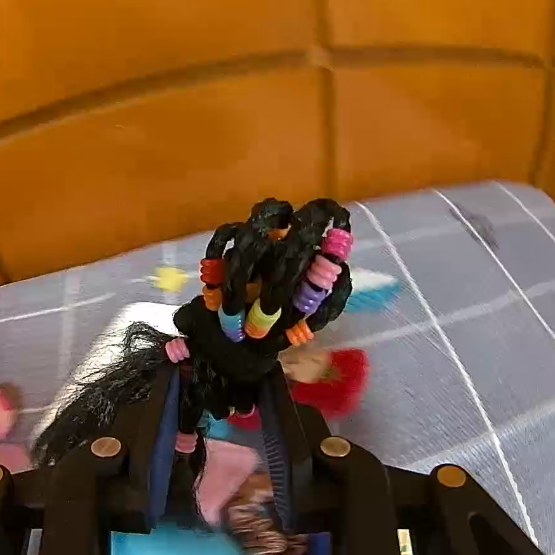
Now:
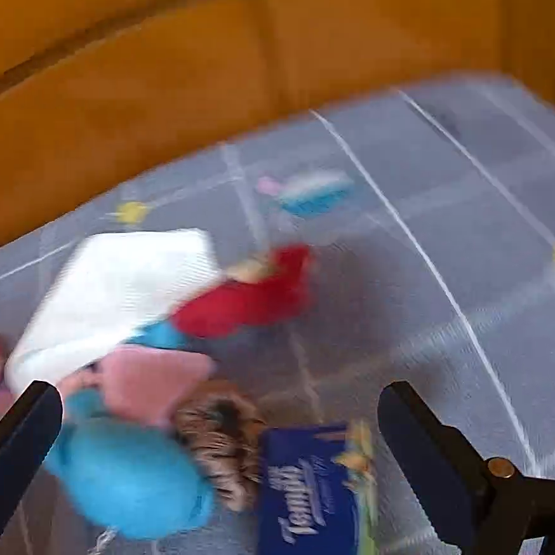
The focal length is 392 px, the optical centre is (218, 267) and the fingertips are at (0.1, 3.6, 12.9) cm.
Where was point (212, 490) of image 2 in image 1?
out of view
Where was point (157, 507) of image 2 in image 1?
out of view
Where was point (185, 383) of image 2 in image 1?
[238, 478]
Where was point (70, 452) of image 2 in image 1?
[128, 550]
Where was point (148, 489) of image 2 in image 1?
out of view
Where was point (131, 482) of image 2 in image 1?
out of view
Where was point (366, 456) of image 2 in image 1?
out of view
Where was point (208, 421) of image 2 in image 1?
[261, 519]
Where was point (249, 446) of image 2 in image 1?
[298, 544]
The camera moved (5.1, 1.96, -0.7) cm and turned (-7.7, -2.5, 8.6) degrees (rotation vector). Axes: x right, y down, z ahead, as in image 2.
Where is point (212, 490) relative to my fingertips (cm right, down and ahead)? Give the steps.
In image 1: out of view, so can't triangulate
Estimated depth ≈ 17.2 cm
Right of the camera ≈ -0.3 cm
Down from the camera ≈ 11.1 cm
Offset = (right, down, depth) - fingertips = (-0.3, 11.1, 17.2) - (0.1, 3.6, 12.9) = (-0.4, 7.5, 4.3) cm
Would closing now pinch that exact spot? no
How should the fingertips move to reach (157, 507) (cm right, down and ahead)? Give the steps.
In image 1: out of view, so can't triangulate
Estimated depth ≈ 14.9 cm
Right of the camera ≈ -2.8 cm
Down from the camera ≈ 10.7 cm
Offset = (right, down, depth) - fingertips = (-2.8, 10.7, 14.9) - (0.1, 3.6, 12.9) = (-2.9, 7.1, 2.0) cm
Would closing now pinch that exact spot? no
